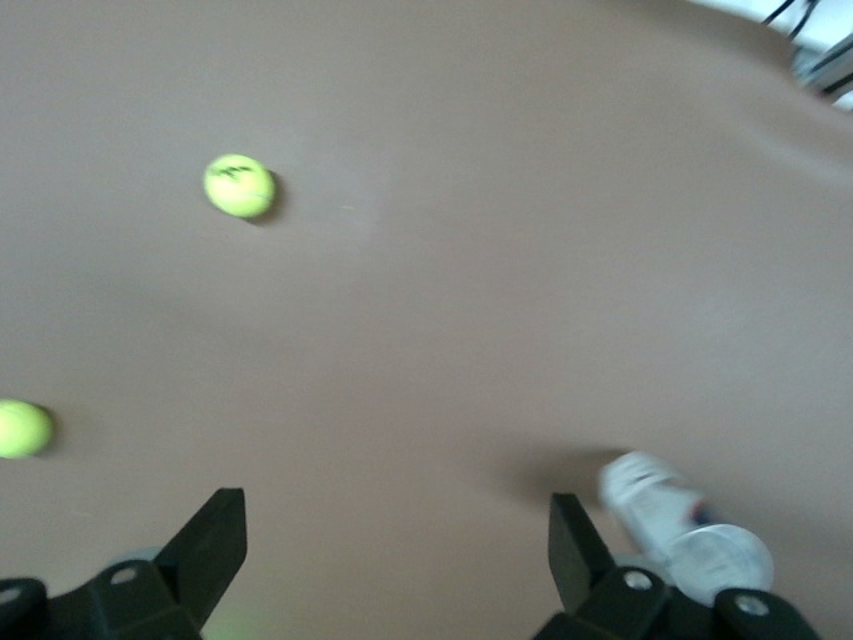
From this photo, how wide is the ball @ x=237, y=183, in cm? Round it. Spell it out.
Eight centimetres.
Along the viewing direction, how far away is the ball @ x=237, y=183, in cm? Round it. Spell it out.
Fifty-seven centimetres.
